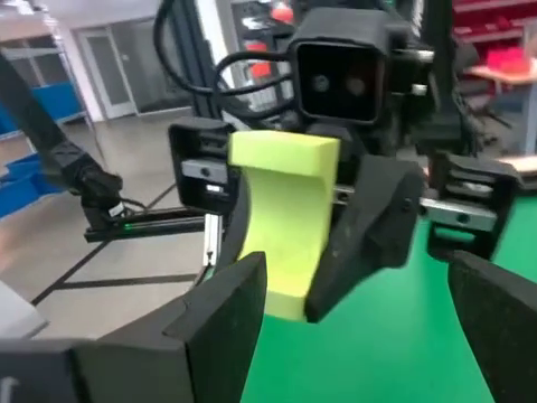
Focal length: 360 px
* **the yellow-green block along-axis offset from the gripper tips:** 0.012 m
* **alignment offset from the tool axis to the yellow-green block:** left by 0.022 m / up by 0.029 m
